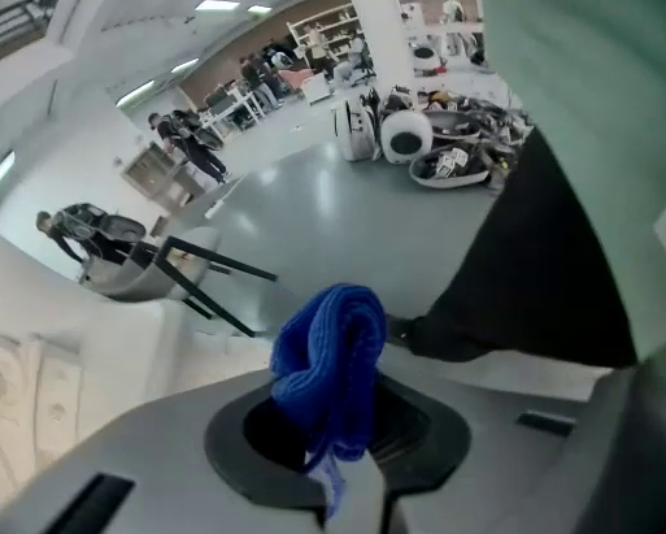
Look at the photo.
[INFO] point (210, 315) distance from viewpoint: 120 cm
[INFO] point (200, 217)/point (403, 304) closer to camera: Point (403, 304)
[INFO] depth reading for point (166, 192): 272 cm
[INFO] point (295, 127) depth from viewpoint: 287 cm
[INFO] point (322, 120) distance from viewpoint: 268 cm
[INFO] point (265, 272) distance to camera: 107 cm
